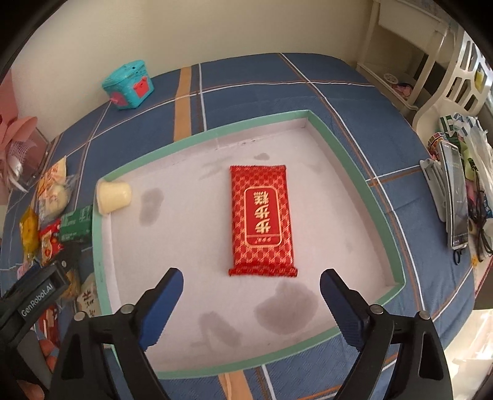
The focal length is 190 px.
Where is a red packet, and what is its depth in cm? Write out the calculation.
Pixel: (262, 242)
Opposite edges: (232, 220), (290, 221)
Size in the image = sqrt((290 - 232)^2 + (221 - 220)^2) = 58 px
Real size ≈ 5.2 cm
Distance from the camera = focal length * real size / size in the image = 190 * 5.2 / 58 = 17.0 cm
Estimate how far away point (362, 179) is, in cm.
16.6
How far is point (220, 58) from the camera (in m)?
0.326
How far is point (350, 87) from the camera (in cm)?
27.6
